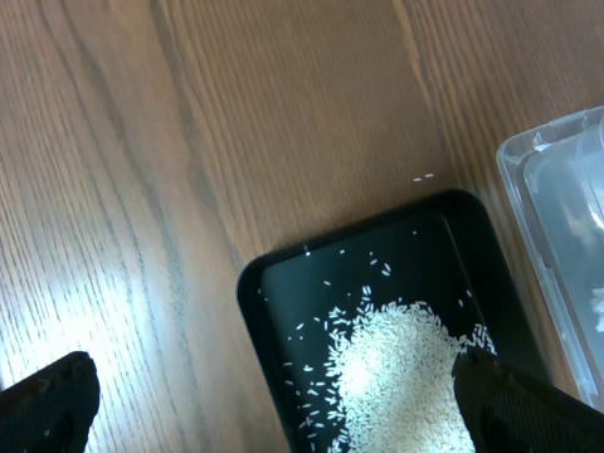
How much left-right adjustment before the fingers are lined up with the black tray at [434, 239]?
Answer: right: 12.8 centimetres
How far forward is the black tray, measured from the fingertips along where the gripper points?
Answer: 21.5 centimetres
